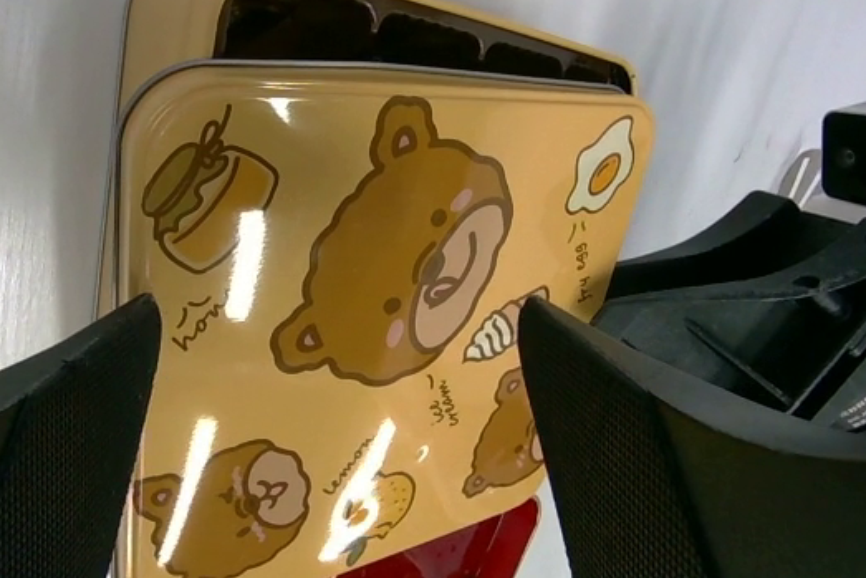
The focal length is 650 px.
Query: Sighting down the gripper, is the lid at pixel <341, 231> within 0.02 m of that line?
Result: Yes
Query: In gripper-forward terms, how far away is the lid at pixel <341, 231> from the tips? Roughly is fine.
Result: 3 cm
